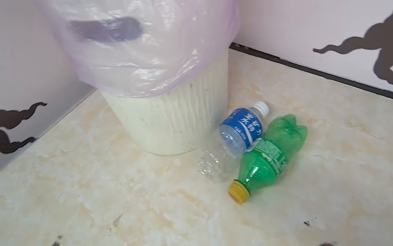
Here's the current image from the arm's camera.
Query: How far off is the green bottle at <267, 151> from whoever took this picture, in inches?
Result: Approximately 15.1 in.
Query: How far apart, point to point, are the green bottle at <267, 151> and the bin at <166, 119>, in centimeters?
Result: Approximately 16.0 cm.
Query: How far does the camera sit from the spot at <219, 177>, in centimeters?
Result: Approximately 43.6 cm.
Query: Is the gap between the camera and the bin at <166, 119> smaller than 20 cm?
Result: No.
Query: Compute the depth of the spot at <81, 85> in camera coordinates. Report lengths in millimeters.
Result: Approximately 674 mm.
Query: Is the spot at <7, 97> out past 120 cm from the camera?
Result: No.
